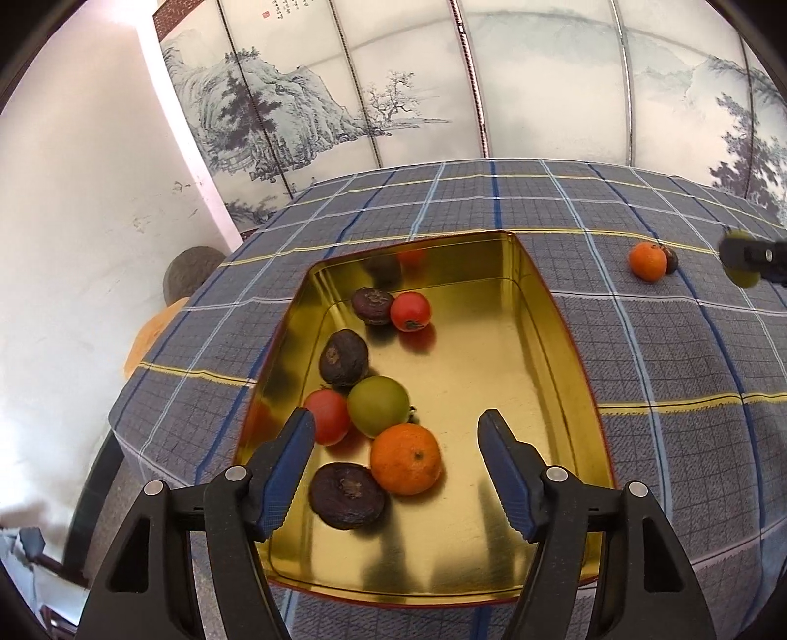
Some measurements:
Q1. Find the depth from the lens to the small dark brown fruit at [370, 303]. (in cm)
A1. 23.5cm

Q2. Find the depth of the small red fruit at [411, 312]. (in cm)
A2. 21.9cm

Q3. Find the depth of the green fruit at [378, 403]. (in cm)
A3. 16.2cm

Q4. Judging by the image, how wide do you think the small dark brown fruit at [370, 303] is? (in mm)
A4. 31mm

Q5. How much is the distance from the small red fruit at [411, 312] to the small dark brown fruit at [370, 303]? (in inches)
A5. 1.4in

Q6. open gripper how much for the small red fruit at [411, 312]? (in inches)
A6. 1.2in

